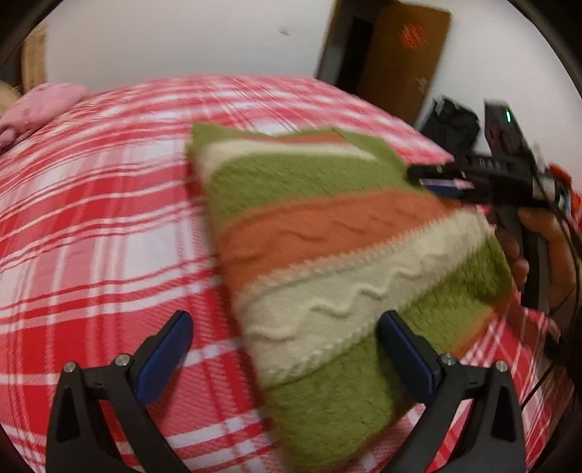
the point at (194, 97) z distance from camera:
41.8 cm.
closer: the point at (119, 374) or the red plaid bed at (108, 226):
The point at (119, 374).
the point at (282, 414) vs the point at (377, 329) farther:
The point at (377, 329).
